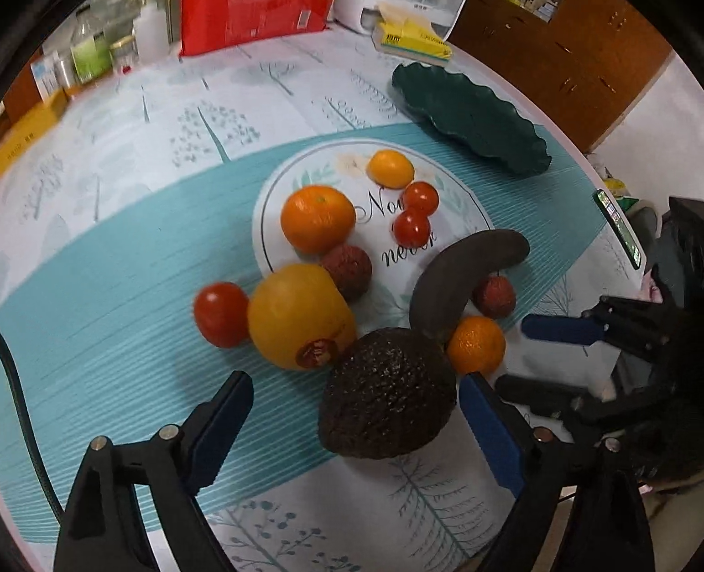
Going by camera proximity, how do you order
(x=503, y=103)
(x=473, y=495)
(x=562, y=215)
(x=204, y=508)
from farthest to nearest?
(x=503, y=103), (x=562, y=215), (x=473, y=495), (x=204, y=508)

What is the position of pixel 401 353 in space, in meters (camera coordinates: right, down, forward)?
(0.021, 0.029, 0.116)

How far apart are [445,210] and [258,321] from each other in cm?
17.8

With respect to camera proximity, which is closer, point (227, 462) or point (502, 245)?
point (227, 462)

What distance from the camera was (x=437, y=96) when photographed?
12.14 inches

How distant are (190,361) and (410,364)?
0.121 m

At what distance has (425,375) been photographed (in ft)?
0.367

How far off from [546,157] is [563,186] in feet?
0.205

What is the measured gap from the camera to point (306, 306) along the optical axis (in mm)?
117

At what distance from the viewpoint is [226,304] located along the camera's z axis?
13.0 cm

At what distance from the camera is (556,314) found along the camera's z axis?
209 millimetres

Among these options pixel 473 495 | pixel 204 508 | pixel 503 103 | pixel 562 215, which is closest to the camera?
pixel 204 508

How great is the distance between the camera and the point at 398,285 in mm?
185

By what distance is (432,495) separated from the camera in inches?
5.26

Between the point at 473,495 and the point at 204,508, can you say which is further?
the point at 473,495

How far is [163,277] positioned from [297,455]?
0.138 m

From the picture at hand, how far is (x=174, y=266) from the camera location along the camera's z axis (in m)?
0.158

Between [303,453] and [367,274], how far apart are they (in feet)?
0.350

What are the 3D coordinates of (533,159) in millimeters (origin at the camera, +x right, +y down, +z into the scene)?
(238, -170, 287)

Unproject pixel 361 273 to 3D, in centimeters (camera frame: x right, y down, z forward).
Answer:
(0.5, -0.7, 15.5)

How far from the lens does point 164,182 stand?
0.595 ft

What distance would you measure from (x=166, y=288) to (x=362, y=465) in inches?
6.32

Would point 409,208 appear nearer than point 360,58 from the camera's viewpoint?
Yes
